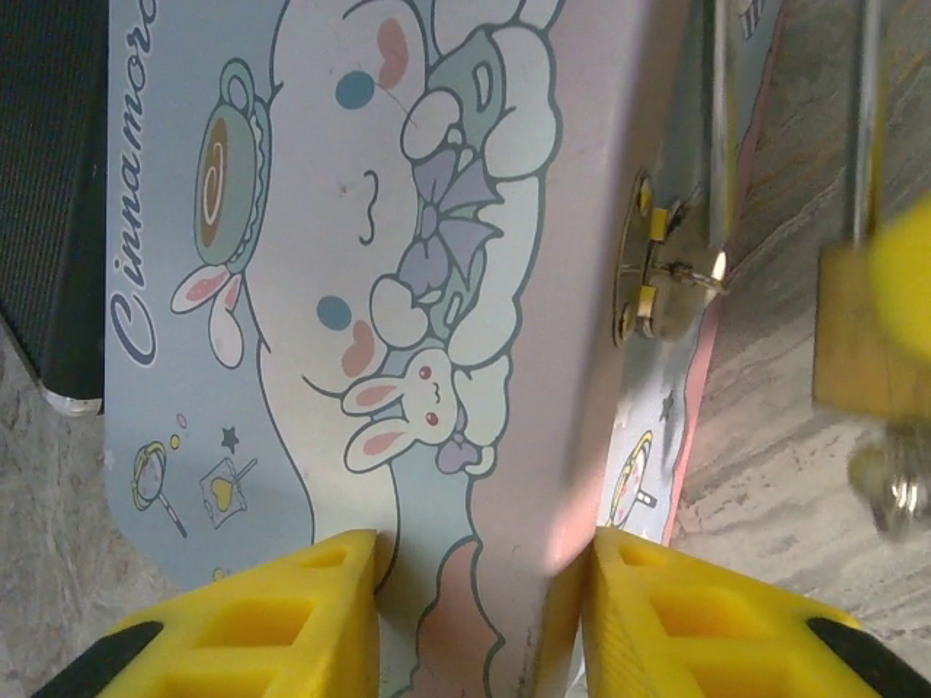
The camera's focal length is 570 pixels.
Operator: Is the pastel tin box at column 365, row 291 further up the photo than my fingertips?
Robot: Yes.
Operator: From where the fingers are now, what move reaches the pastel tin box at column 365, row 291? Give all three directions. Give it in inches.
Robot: 0.7 in left / 1.6 in up / 0.6 in forward.
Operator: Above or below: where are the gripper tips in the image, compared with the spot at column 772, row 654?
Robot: Above.
